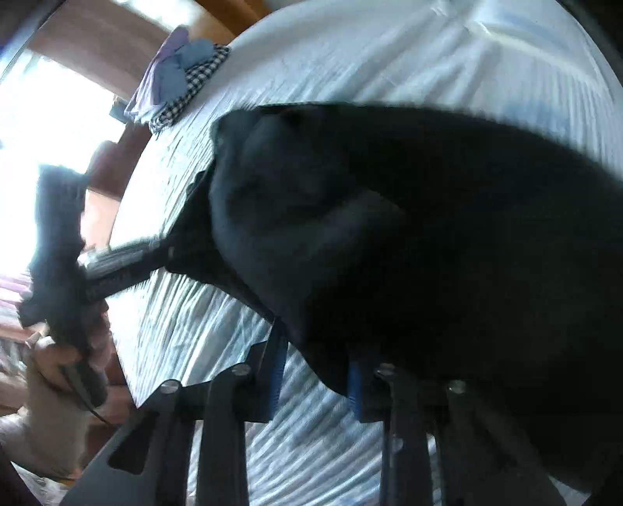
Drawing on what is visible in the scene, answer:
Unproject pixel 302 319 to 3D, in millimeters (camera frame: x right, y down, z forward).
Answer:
(-4, 26, 111)

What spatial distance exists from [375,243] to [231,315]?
0.118 meters

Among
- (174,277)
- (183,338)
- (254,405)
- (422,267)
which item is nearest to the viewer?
(254,405)

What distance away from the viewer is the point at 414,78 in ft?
0.434

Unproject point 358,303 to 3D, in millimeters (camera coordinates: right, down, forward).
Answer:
(23, 20, 114)

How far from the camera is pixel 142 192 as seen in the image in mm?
391

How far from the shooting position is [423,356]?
0.331 feet

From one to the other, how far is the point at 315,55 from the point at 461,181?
23.3 cm

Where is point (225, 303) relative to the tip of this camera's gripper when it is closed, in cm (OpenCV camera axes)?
(-6.6, -0.5, 4.8)

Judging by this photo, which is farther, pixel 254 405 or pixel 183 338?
pixel 183 338

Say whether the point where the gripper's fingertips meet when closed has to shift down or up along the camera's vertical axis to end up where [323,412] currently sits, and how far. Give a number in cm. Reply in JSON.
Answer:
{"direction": "down", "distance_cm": 4.9}

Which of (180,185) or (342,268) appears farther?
(180,185)

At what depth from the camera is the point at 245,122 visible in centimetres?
16.0

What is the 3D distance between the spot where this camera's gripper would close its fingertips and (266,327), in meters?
0.038

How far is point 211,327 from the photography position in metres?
0.181

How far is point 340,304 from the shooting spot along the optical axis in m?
0.112

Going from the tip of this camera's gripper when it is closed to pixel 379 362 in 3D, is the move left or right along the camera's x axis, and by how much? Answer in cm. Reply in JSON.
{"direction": "right", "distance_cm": 2.5}

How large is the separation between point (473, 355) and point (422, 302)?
0.124 feet

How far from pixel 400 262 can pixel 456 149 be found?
0.076m

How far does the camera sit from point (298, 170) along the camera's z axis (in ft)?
0.424

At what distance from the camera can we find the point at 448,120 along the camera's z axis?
11.3cm

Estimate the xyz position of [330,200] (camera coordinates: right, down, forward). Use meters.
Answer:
(0.011, -0.032, 0.121)

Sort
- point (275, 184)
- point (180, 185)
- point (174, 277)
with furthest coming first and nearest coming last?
point (180, 185), point (174, 277), point (275, 184)

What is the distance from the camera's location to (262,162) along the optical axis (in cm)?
14.1

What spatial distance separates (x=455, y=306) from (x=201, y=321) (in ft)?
0.617

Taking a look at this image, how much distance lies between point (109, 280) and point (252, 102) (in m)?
0.244

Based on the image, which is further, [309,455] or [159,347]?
[159,347]
